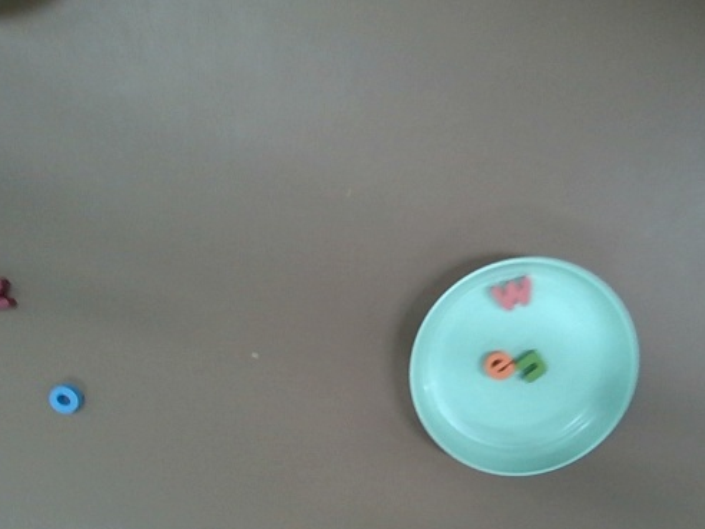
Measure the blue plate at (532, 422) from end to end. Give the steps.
Physical size ~ 19.8 cm
Edges: (410, 367), (638, 367)
Apparent size = 638 - 410 = 228 px
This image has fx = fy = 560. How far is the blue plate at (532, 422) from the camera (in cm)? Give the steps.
Distance from the camera = focal length * physical size / apparent size = 560 * 19.8 / 228 = 48.6 cm
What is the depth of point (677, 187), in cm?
46.6
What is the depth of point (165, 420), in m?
0.502
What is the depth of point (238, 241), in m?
0.462
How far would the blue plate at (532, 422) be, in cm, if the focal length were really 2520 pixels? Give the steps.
Distance from the camera = focal length * physical size / apparent size = 2520 * 19.8 / 228 = 218.8 cm
